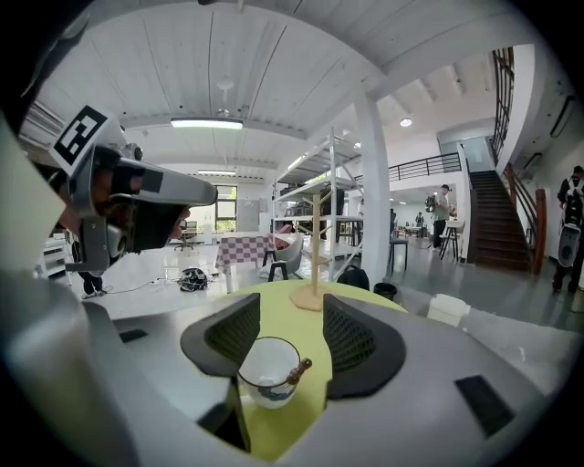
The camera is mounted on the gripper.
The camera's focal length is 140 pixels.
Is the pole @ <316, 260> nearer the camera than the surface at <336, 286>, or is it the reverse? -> Of the pole @ <316, 260> and the surface at <336, 286>, the camera is closer to the pole @ <316, 260>.
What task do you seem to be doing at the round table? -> Picking up or placing a cup
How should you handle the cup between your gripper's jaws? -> Grip it gently and keep it upright so it doesn't tip or crack.
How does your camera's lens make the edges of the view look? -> Curved, with dark corners
